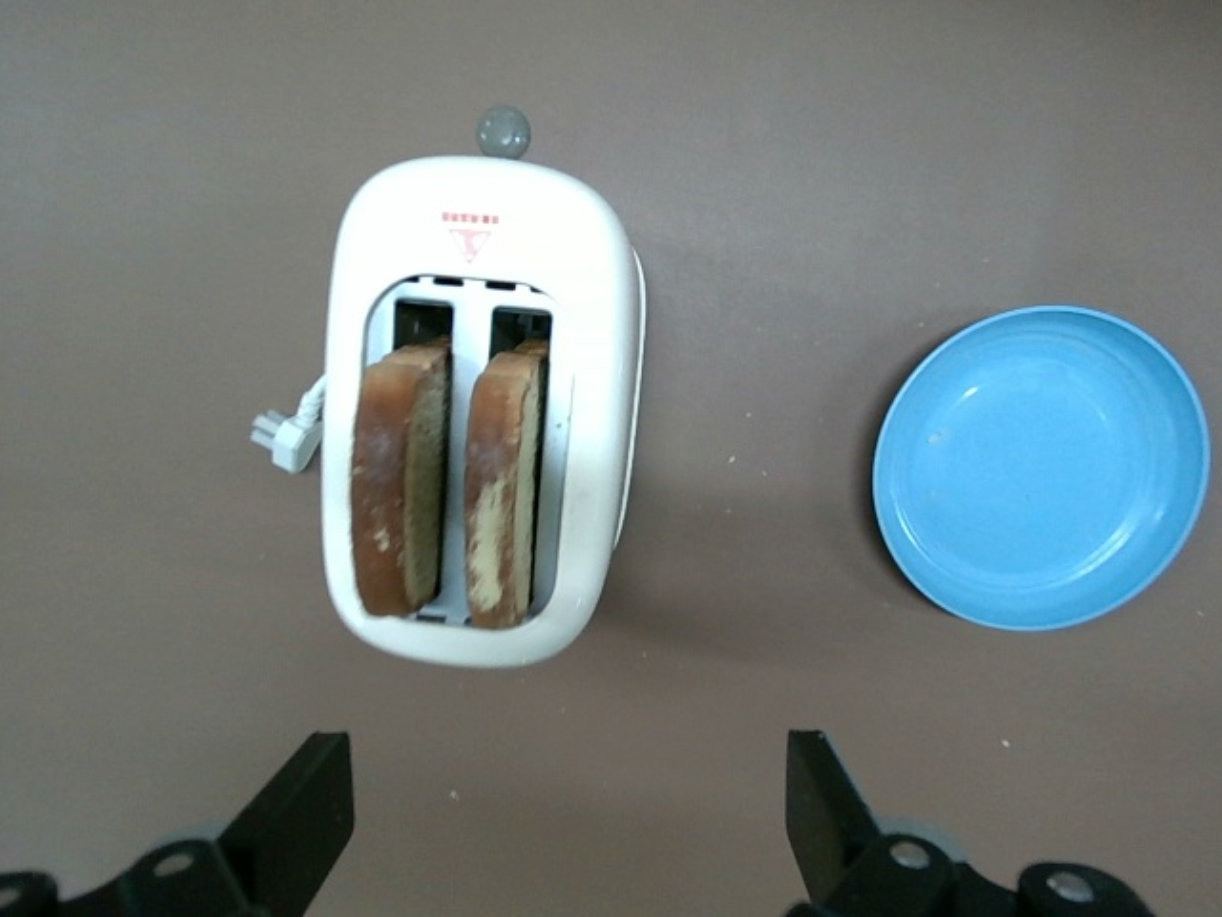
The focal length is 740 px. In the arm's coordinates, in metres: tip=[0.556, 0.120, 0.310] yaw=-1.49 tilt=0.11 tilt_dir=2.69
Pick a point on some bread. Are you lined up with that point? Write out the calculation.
Bread: at (405, 390)
Where the gripper would land: (615, 536)
Offset right in the image ≈ -0.069 m
Offset up in the image ≈ 0.072 m
Image right, in the arm's axes = (cos(yaw), sin(yaw)) = (cos(-1.49), sin(-1.49)) = (0.081, -0.997)
Image up, in the arm's axes = (-sin(yaw), cos(yaw)) = (0.997, 0.081)
Move = offset right × image right + offset up × image up = -0.069 × (0.081, -0.997) + 0.072 × (0.997, 0.081) = (0.066, 0.075) m
New position = tip + move = (0.556, 0.120) + (0.066, 0.075) = (0.622, 0.195) m
Distance to move = √(0.066² + 0.075²) = 0.100 m
Lined up (within 0.02 m)? 0.100 ≥ 0.02, so no
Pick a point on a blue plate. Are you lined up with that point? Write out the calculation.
Blue plate: at (1041, 459)
Where the gripper would land: (615, 536)
Offset right in the image ≈ 0.255 m
Offset up in the image ≈ 0.007 m
Image right, in the arm's axes = (cos(yaw), sin(yaw)) = (cos(-1.49), sin(-1.49)) = (0.081, -0.997)
Image up, in the arm's axes = (-sin(yaw), cos(yaw)) = (0.997, 0.081)
Move = offset right × image right + offset up × image up = 0.255 × (0.081, -0.997) + 0.007 × (0.997, 0.081) = (0.028, -0.254) m
New position = tip + move = (0.556, 0.120) + (0.028, -0.254) = (0.584, -0.134) m
Distance to move = √(0.028² + (-0.254)²) = 0.256 m
Lined up (within 0.02 m)? 0.256 ≥ 0.02, so no
